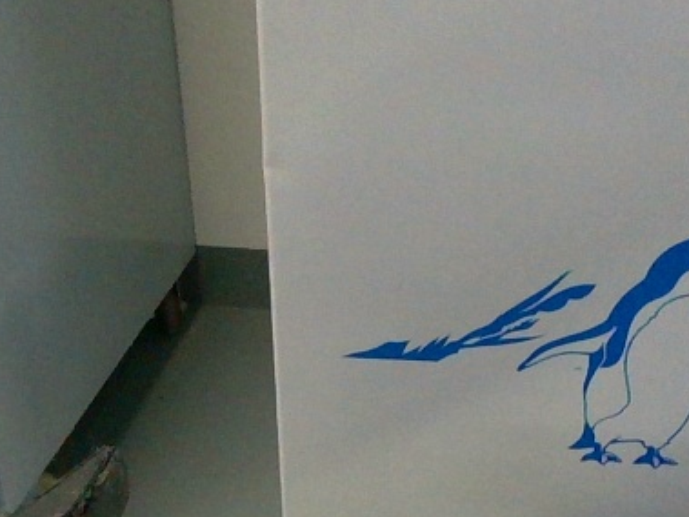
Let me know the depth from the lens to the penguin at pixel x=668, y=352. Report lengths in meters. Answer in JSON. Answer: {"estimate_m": 0.324}
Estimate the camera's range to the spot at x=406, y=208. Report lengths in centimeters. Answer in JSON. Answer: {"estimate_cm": 31.4}
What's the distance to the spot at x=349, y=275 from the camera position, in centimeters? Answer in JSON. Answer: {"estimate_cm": 33.4}
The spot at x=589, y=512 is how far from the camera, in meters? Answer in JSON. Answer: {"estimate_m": 0.376}
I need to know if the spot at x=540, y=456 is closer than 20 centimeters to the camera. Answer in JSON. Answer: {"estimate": false}
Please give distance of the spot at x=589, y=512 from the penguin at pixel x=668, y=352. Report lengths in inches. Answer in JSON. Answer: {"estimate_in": 4.2}
